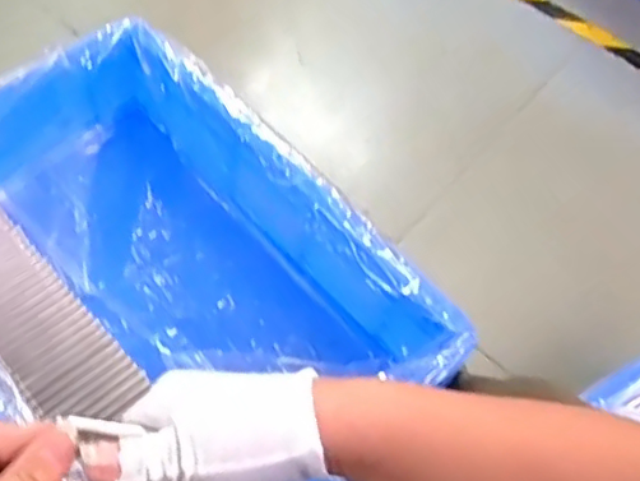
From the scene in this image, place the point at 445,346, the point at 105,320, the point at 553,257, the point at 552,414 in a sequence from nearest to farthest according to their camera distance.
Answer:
the point at 552,414 → the point at 445,346 → the point at 105,320 → the point at 553,257

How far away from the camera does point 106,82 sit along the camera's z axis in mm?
640

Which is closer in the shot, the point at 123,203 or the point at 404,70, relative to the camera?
the point at 123,203

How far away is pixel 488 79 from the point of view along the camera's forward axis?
1.26 meters

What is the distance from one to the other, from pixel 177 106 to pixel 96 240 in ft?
0.46

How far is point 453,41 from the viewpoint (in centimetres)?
126.6

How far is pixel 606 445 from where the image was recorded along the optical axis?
38.0 centimetres

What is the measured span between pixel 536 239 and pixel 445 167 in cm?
19.5

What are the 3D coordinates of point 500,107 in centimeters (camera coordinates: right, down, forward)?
(30.5, -22.7, 126.5)

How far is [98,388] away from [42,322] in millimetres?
76

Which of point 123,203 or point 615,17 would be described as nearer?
point 123,203

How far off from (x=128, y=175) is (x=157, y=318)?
0.15 metres

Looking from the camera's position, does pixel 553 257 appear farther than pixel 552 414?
Yes

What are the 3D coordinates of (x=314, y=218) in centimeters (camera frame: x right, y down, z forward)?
(-0.5, -1.7, 56.5)

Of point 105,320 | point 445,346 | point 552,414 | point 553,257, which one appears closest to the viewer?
point 552,414

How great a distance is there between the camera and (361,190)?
1300 mm

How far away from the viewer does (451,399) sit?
14.85 inches

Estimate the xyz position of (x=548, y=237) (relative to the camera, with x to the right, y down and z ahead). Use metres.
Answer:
(0.387, -0.005, 1.279)

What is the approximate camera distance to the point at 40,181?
652 millimetres

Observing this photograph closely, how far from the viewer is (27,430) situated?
0.34 metres

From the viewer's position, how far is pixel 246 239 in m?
0.63

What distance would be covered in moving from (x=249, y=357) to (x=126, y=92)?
269mm

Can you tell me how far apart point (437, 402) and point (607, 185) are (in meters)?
0.97
